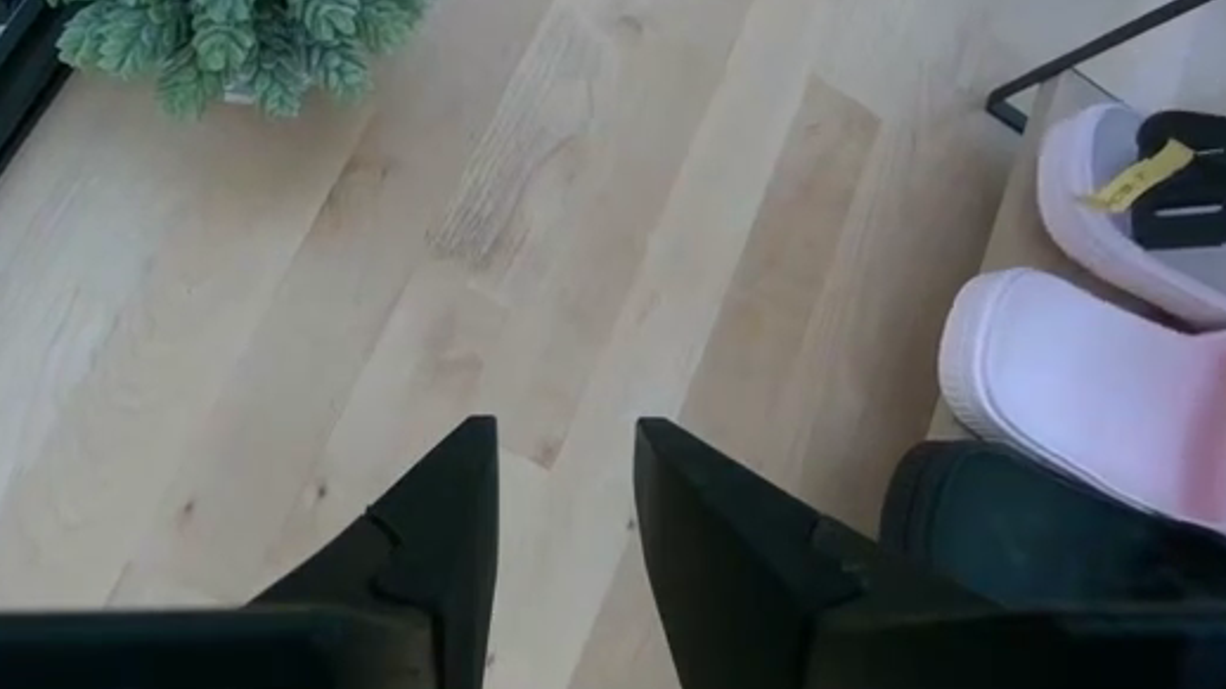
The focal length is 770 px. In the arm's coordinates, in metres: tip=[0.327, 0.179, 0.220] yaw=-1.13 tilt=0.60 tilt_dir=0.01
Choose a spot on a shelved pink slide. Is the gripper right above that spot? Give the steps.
Shelved pink slide: at (1118, 396)
Where the gripper would land: (387, 467)
Error right in the picture ~ 0.317 m
Error up in the picture ~ 0.030 m
Picture right, in the arm's axes = (cos(yaw), sin(yaw)) = (cos(-1.13), sin(-1.13)) = (0.427, -0.904)
Picture up, in the arm's axes = (-sin(yaw), cos(yaw)) = (0.904, 0.427)
Move = error right * picture right + error up * picture up = 0.317 * (0.427, -0.904) + 0.030 * (0.904, 0.427) = (0.162, -0.274) m
New position = tip + move = (0.327, 0.179) + (0.162, -0.274) = (0.489, -0.095) m
Length of the move = sqrt(0.162**2 + (-0.274)**2) = 0.318 m
Lined up (within 0.02 m)? 0.318 >= 0.02, so no
